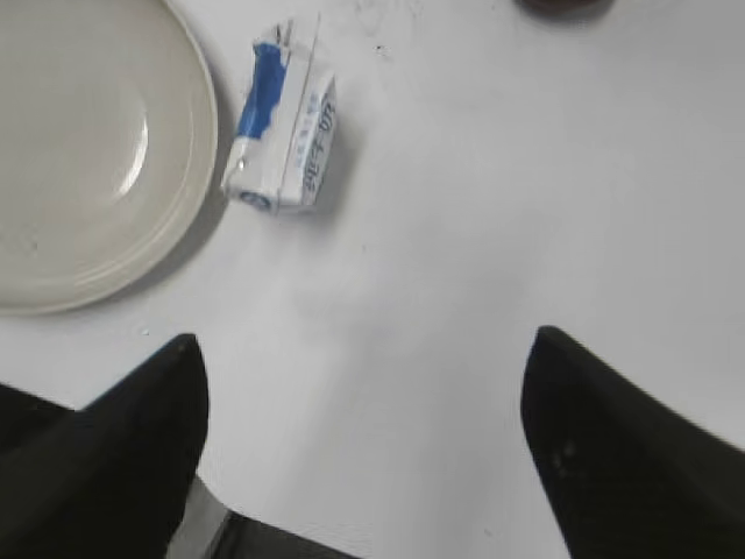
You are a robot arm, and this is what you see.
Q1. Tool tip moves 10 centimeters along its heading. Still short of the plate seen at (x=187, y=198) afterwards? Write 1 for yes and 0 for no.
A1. 1

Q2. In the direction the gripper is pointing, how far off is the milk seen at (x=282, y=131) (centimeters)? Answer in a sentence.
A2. Counting only the direction the gripper points, the milk seen at (x=282, y=131) is ahead of the jaw tips by 14.5 centimeters.

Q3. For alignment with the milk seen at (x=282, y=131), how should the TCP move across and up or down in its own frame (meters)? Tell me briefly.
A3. It's 0.034 meters left and 0.022 meters up.

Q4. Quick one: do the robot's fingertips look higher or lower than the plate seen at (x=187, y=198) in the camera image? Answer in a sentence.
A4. The robot's fingertips are lower in the camera image.

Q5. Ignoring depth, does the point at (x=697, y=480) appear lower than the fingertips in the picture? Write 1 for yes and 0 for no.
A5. 1.

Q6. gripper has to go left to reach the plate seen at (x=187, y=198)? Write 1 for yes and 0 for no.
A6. 1

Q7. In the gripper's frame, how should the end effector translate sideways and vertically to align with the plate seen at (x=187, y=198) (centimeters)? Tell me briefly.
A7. Move 10.0 centimeters left and 3.1 centimeters down.

